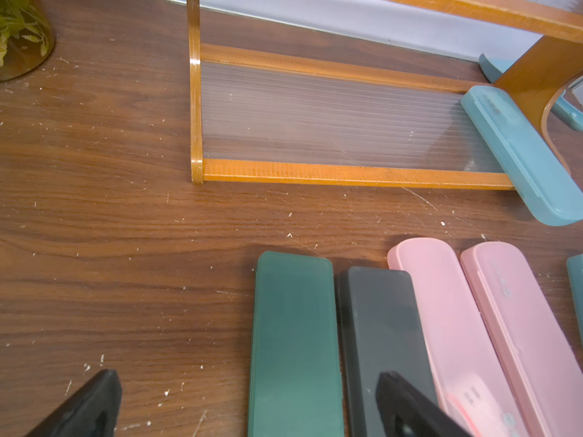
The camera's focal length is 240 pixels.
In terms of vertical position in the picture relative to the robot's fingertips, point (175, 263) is further up.
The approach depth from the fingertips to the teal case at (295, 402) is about 4.7cm.
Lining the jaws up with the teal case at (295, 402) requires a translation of 2.9cm right and 9.5cm down.
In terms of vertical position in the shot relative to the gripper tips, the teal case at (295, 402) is further down.
